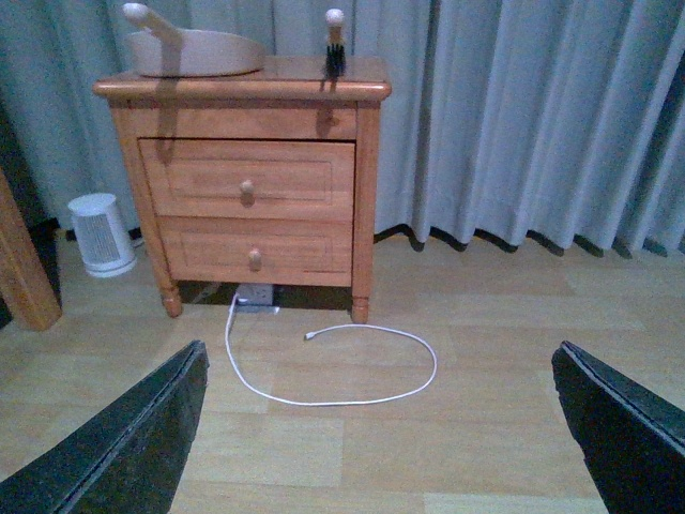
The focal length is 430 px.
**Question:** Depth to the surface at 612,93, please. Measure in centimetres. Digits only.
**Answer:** 93.2

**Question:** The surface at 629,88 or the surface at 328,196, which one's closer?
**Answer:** surface at 328,196

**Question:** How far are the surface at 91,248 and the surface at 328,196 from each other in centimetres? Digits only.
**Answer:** 68.6

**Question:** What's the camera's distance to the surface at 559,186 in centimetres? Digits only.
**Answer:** 107.0

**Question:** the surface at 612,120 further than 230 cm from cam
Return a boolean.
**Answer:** false

